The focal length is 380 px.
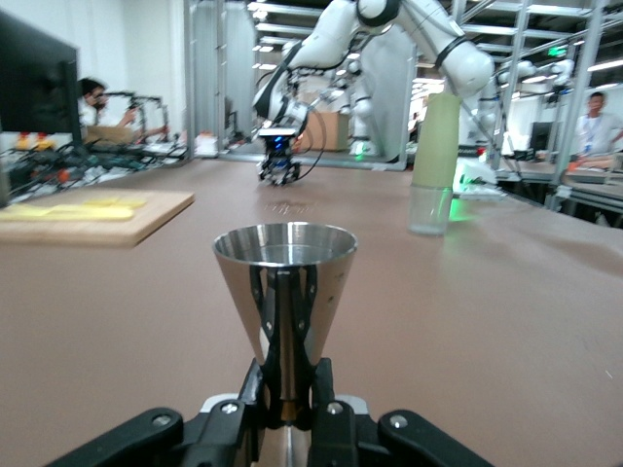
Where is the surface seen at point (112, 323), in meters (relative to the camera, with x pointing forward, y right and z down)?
(0.304, -0.164, 0.070)

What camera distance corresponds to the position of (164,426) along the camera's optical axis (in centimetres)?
10.7

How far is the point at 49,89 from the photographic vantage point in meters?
1.203

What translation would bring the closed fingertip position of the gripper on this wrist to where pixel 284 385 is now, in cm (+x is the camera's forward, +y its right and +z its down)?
(-4.4, 0.1, -1.5)

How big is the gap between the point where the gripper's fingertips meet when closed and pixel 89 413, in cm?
13.0

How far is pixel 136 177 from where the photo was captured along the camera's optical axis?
3.677ft

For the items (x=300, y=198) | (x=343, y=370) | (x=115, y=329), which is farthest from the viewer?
(x=300, y=198)

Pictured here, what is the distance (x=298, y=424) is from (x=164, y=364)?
0.538ft

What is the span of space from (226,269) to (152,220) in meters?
0.511

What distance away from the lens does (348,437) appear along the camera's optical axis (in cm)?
10.0

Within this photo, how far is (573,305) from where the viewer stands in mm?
396

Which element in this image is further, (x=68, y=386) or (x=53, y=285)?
(x=53, y=285)

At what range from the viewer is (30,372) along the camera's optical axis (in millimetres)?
240

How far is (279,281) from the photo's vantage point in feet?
0.332

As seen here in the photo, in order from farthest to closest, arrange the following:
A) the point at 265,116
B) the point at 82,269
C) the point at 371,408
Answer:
1. the point at 265,116
2. the point at 82,269
3. the point at 371,408

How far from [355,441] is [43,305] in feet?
1.098

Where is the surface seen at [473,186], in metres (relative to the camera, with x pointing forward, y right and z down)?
(1.105, 0.466, -0.151)

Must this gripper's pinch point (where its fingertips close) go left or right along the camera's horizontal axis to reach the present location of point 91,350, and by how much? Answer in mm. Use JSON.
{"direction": "left", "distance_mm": 149}

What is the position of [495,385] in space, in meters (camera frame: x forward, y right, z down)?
(0.256, 0.124, 0.101)

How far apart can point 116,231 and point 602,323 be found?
0.564m

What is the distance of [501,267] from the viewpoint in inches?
19.87

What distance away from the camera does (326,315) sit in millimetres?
113

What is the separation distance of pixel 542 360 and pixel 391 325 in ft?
0.388

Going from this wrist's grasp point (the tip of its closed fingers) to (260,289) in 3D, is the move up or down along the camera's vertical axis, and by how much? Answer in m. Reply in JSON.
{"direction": "up", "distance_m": 0.048}

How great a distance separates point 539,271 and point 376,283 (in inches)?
9.45

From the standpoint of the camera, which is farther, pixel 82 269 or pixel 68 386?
pixel 82 269
